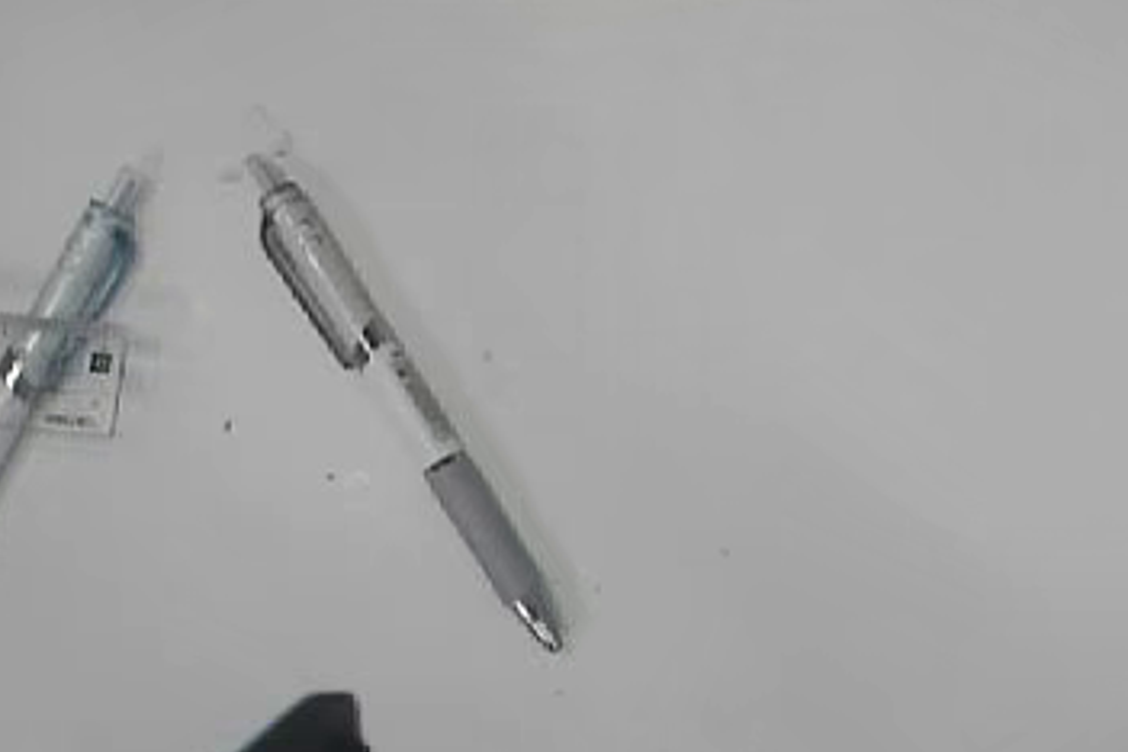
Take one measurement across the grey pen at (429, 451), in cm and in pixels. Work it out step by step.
Actual size: about 15.1 cm
Endpoints: (248, 160), (554, 650)
Apparent size = sqrt((554 - 248)^2 + (650 - 160)^2) = 578 px
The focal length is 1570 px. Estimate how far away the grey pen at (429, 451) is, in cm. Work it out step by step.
Distance = focal length * actual size / apparent size = 1570 * 15.1 / 578 = 41.0 cm
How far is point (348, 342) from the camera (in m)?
0.402
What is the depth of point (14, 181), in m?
0.415
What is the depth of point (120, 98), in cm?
41.8
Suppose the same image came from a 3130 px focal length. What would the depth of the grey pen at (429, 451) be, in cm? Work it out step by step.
Distance = focal length * actual size / apparent size = 3130 * 15.1 / 578 = 81.8 cm
